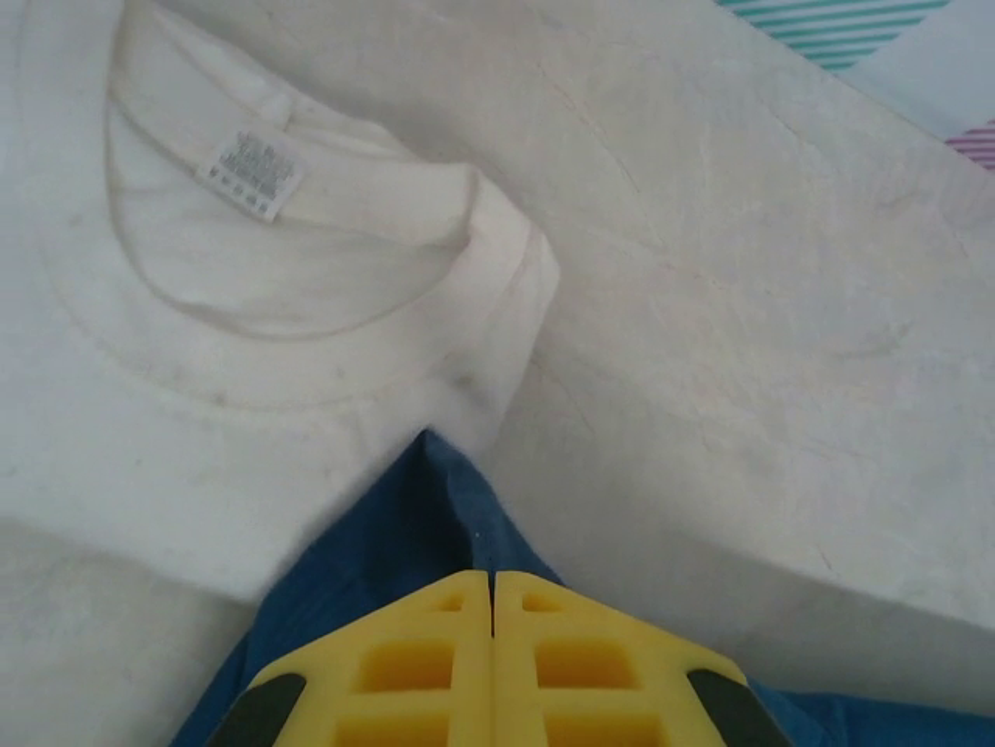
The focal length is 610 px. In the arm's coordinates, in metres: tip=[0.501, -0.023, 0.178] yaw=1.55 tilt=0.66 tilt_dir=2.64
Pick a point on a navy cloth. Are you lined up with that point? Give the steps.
Navy cloth: at (429, 522)
Spot straight below the gripper: (371, 521)
Gap right in the image ≈ 0.021 m
Gap up in the image ≈ -0.001 m
Image right, in the arm's axes = (cos(yaw), sin(yaw)) = (cos(1.55), sin(1.55)) = (0.021, 1.000)
Image up, in the arm's axes = (-sin(yaw), cos(yaw)) = (-1.000, 0.021)
Move = gap right × image right + gap up × image up = 0.021 × (0.021, 1.000) + (-0.001) × (-1.000, 0.021) = (0.001, 0.021) m
Target = tip + move = (0.501, -0.023) + (0.001, 0.021) = (0.502, -0.002) m
Distance to move = √(0.001² + 0.021²) = 0.021 m
Lined up (within 0.02 m)? 0.021 ≥ 0.02, so no
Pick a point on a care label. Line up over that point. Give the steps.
Care label: at (251, 170)
Spot straight below the gripper: (371, 521)
Gap right in the image ≈ -0.042 m
Gap up in the image ≈ 0.116 m
Image right, in the arm's axes = (cos(yaw), sin(yaw)) = (cos(1.55), sin(1.55)) = (0.021, 1.000)
Image up, in the arm's axes = (-sin(yaw), cos(yaw)) = (-1.000, 0.021)
Move = gap right × image right + gap up × image up = -0.042 × (0.021, 1.000) + 0.116 × (-1.000, 0.021) = (-0.117, -0.040) m
Target = tip + move = (0.501, -0.023) + (-0.117, -0.040) = (0.384, -0.063) m
Distance to move = √((-0.117)² + (-0.040)²) = 0.124 m
Lined up already (within 0.02 m)? 0.124 ≥ 0.02, so no
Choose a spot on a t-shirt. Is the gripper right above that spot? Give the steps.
T-shirt: at (219, 366)
Spot straight below the gripper: (371, 521)
Gap right in the image ≈ -0.049 m
Gap up in the image ≈ 0.050 m
Image right, in the arm's axes = (cos(yaw), sin(yaw)) = (cos(1.55), sin(1.55)) = (0.021, 1.000)
Image up, in the arm's axes = (-sin(yaw), cos(yaw)) = (-1.000, 0.021)
Move = gap right × image right + gap up × image up = -0.049 × (0.021, 1.000) + 0.050 × (-1.000, 0.021) = (-0.051, -0.048) m
Target = tip + move = (0.501, -0.023) + (-0.051, -0.048) = (0.450, -0.071) m
Distance to move = √((-0.051)² + (-0.048)²) = 0.070 m
Lined up (within 0.02 m)? 0.070 ≥ 0.02, so no
